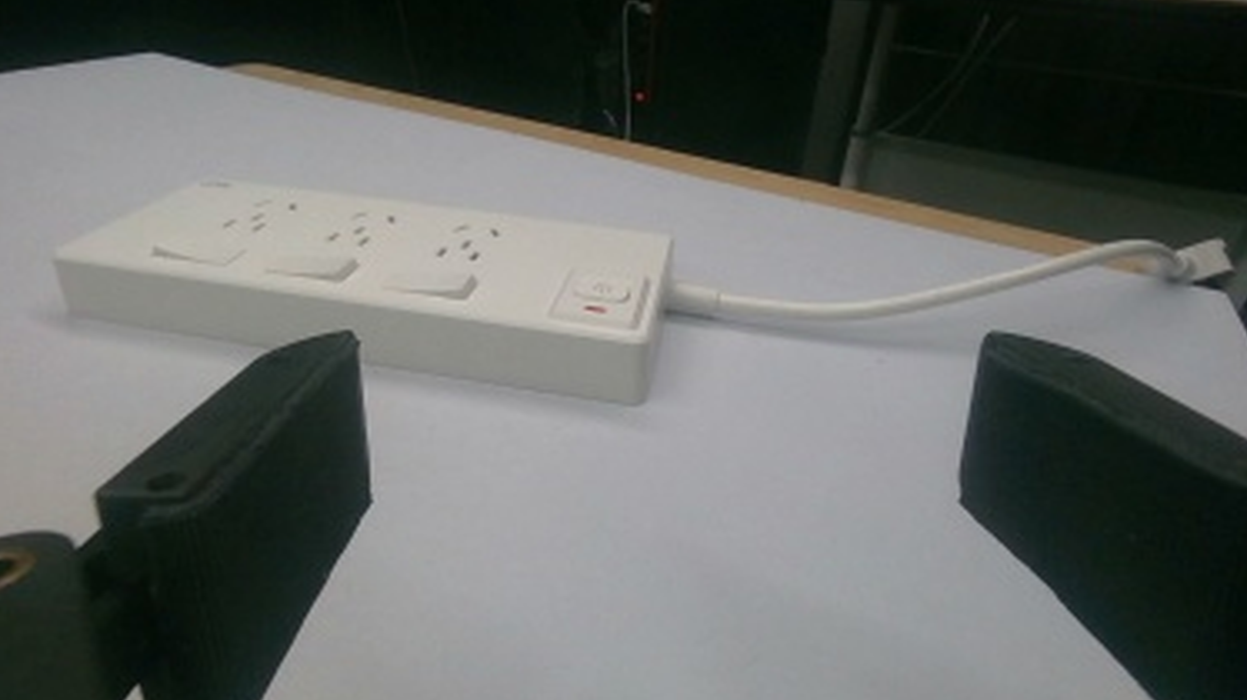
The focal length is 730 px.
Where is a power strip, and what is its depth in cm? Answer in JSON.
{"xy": [481, 295], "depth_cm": 24.8}
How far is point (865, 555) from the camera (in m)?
0.19
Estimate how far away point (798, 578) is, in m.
0.18
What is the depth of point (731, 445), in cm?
22.5
